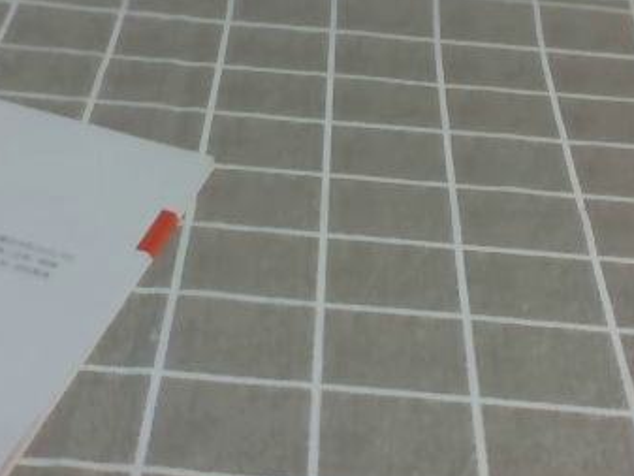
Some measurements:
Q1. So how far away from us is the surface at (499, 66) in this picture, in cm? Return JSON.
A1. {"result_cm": 51.4}

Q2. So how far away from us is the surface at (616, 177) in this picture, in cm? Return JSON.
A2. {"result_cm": 45.0}

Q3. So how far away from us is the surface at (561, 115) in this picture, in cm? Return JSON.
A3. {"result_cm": 48.5}

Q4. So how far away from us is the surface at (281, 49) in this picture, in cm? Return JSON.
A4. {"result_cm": 51.0}

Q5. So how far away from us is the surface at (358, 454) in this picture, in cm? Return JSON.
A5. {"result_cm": 32.0}

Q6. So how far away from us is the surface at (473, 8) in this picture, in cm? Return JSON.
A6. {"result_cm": 55.6}

